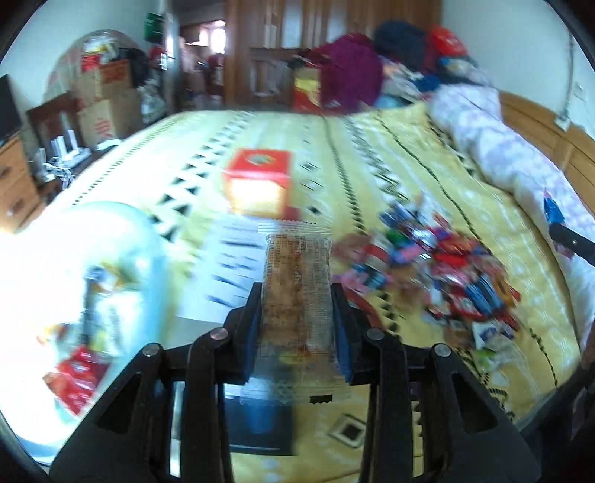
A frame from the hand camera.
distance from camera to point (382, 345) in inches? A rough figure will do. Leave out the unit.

3

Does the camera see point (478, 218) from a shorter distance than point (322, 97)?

Yep

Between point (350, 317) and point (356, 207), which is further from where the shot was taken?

point (356, 207)

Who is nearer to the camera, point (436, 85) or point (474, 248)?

point (474, 248)

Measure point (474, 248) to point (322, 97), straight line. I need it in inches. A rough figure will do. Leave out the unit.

55

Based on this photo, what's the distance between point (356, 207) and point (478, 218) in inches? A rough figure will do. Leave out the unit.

14

